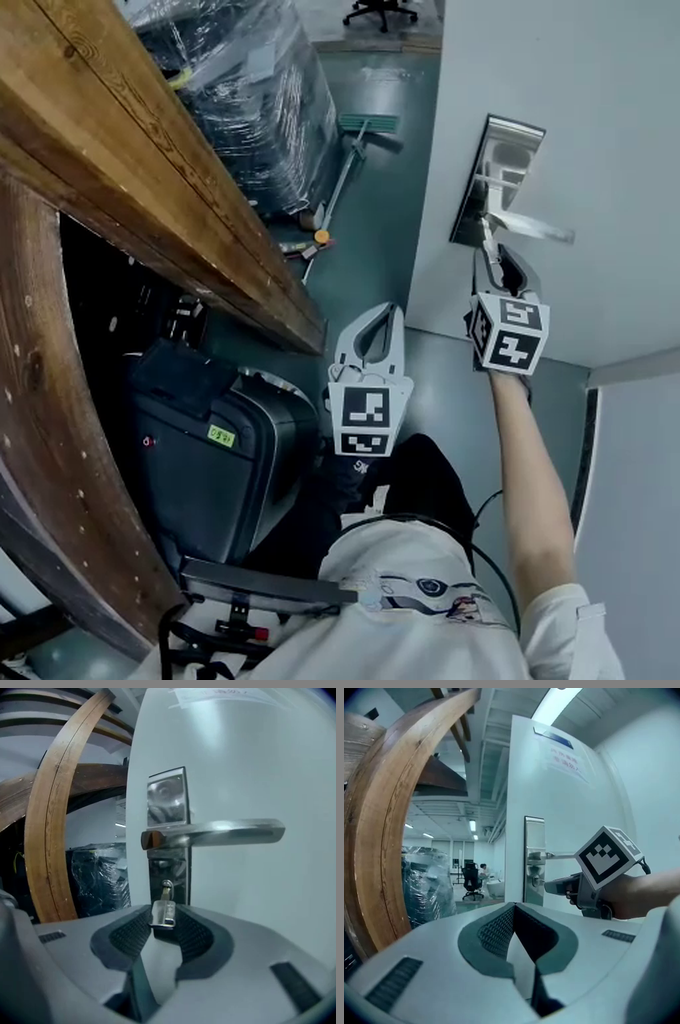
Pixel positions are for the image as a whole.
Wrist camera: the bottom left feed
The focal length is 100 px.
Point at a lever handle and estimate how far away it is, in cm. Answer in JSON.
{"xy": [216, 833], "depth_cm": 7.0}
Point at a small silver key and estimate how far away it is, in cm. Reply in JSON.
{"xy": [163, 912], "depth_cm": 10.1}
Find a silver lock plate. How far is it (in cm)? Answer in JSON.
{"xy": [168, 803], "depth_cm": 14.4}
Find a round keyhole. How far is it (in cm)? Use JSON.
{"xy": [166, 885], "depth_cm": 15.3}
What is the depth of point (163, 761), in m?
0.15
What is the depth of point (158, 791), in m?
0.15
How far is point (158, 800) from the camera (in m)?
0.15
